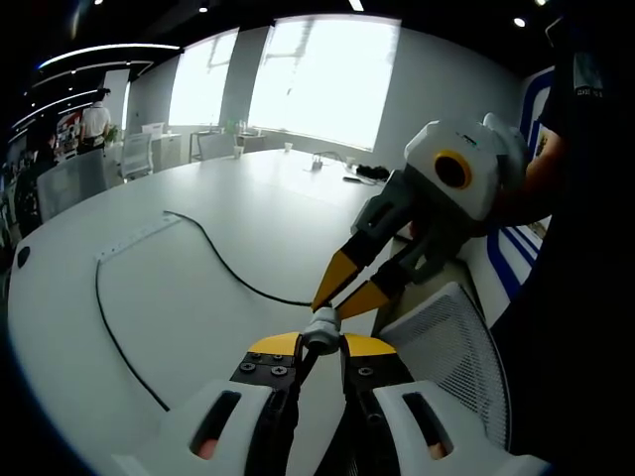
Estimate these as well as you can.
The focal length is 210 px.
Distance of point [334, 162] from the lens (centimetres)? approximately 181.7 cm
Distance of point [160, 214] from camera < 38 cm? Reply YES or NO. NO
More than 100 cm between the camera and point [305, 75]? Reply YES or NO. YES
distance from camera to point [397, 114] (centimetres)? approximately 190.6 cm
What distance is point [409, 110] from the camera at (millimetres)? approximately 1823 mm
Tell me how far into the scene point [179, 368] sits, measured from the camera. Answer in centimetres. approximately 20.5 cm
